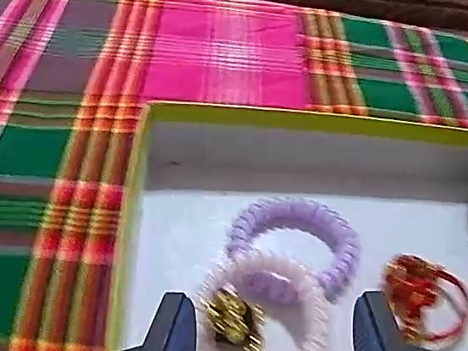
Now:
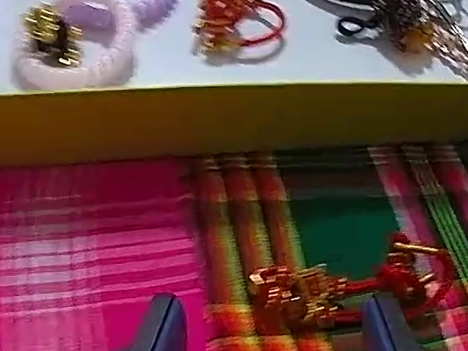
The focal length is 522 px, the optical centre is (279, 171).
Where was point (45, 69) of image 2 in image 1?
out of view
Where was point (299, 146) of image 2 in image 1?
out of view
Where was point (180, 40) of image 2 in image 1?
hidden
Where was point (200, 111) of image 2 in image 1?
out of view
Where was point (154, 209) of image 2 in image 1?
out of view
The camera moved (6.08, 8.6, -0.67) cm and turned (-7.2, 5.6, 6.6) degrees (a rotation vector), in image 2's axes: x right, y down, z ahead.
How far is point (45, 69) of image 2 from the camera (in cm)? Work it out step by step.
Same point in image 1: out of view, so can't triangulate
Estimated depth ≈ 17.7 cm
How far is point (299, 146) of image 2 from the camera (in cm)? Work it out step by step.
Same point in image 1: out of view, so can't triangulate
Estimated depth ≈ 18.5 cm
